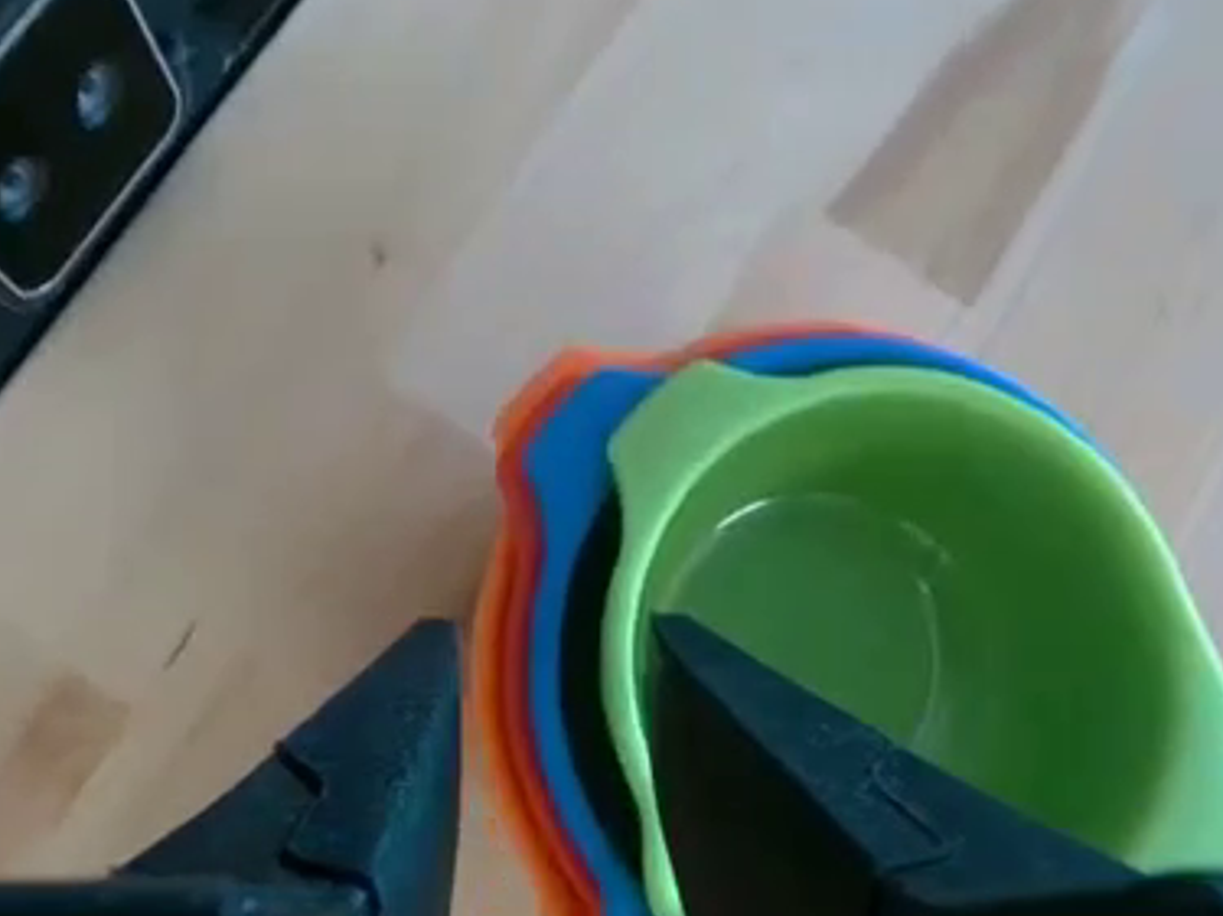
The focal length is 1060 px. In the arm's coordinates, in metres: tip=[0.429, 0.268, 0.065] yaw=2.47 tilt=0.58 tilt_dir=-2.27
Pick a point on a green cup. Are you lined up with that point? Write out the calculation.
Green cup: pixel (882, 523)
Where the gripper would land: (556, 661)
Gap right in the picture: about 0.046 m
Gap up in the picture: about 0.020 m
Picture right, in the arm's axes = (cos(yaw), sin(yaw)) = (cos(2.47), sin(2.47)) = (-0.783, 0.622)
Picture up, in the arm's axes = (-sin(yaw), cos(yaw)) = (-0.622, -0.783)
Move = gap right * picture right + gap up * picture up = 0.046 * (-0.783, 0.622) + 0.020 * (-0.622, -0.783) = (-0.048, 0.013) m
Target = tip + move = (0.429, 0.268) + (-0.048, 0.013) = (0.381, 0.281) m
Length of the move = sqrt((-0.048)^2 + 0.013^2) = 0.050 m
Lined up (within 0.02 m)? 0.050 >= 0.02, so no
